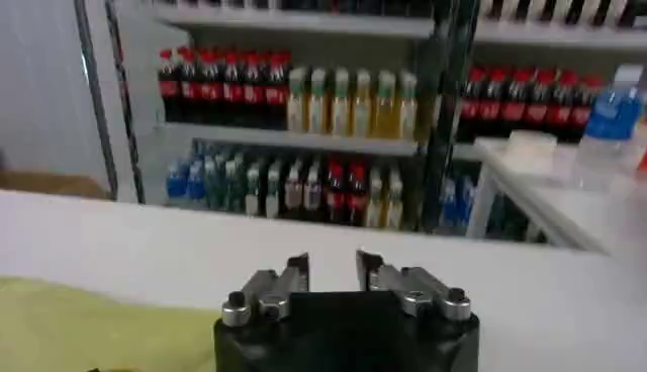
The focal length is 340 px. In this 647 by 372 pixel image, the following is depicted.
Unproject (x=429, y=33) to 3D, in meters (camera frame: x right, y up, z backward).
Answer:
(0.307, 0.478, -1.004)

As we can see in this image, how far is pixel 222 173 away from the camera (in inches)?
46.87

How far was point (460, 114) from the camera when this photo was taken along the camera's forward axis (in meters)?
1.06

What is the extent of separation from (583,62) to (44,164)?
2.71m

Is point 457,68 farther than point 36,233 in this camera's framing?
Yes

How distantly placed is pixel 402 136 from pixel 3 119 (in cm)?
220.9

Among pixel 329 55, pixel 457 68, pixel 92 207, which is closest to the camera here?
pixel 92 207

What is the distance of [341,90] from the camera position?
1.07 m

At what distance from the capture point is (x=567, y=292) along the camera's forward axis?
31.9cm

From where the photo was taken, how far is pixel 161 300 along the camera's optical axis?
0.909 ft

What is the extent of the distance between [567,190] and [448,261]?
38.9 cm

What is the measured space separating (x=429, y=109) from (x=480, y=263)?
725 millimetres

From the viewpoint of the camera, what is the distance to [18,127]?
6.119ft

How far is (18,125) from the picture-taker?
186.3 cm

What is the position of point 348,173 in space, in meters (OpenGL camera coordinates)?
(0.074, 0.067, -1.189)

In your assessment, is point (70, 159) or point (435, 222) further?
point (70, 159)

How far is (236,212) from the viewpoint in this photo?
48.80 inches

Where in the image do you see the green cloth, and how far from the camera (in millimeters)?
(91, 329), 243 millimeters
